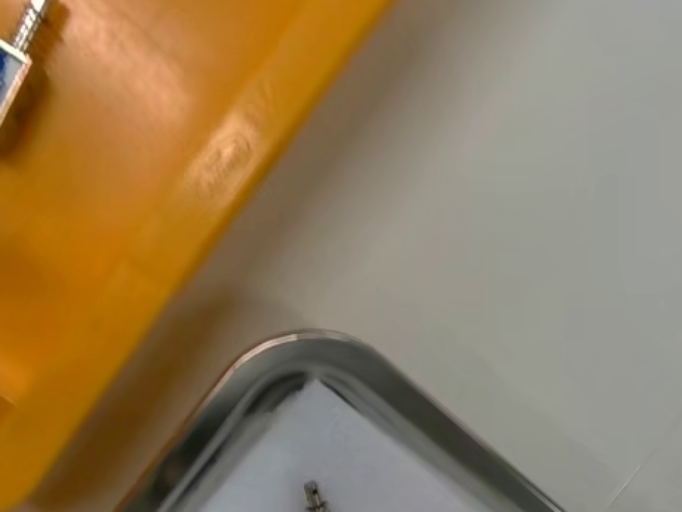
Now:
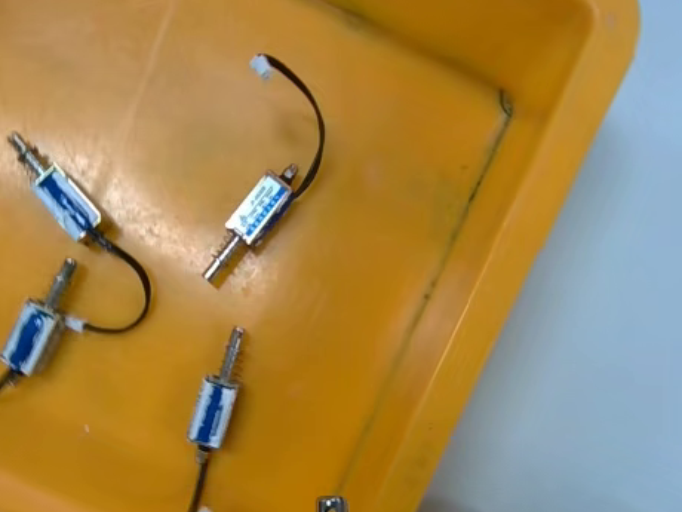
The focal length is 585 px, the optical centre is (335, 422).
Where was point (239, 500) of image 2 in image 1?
[16, 237]
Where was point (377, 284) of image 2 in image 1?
[251, 1]
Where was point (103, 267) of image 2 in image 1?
out of view
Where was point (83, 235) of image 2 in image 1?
out of view
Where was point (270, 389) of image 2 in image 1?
[85, 99]
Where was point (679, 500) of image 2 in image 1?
[540, 372]
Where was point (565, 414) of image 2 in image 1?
[440, 237]
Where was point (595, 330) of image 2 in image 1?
[495, 146]
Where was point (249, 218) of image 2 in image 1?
out of view
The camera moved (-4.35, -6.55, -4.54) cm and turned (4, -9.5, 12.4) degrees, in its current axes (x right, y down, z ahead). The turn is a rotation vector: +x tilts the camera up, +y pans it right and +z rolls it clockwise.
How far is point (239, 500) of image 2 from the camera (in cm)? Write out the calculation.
In image 1: (16, 237)
Lens distortion: small
With the camera's turn undone = (16, 237) rotated by (-4, 9.5, -12.4) degrees = (111, 349)
Disparity in y = 349 − 500 = -151 px
Pixels from centre = 349 − 422 = -73 px
Depth = (focal length × move down − pixels from centre × move ahead) / disparity = (585 × (-6.55) − (-73) × (-4.54)) / (-151) = (-3831.75 − 331.42) / (-151) = -4163.17 / (-151) = 27.6 cm
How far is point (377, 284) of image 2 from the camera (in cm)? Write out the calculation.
In image 1: (251, 1)
Lens distortion: small
With the camera's turn undone = (251, 1) rotated by (-4, 9.5, -12.4) degrees = (271, 83)
Disparity in y = 83 − 284 = -201 px
Pixels from centre = 83 − 422 = -339 px
Depth = (focal length × move down − pixels from centre × move ahead) / disparity = (585 × (-6.55) − (-339) × (-4.54)) / (-201) = (-3831.75 − 1539.06) / (-201) = -5370.81 / (-201) = 26.7 cm
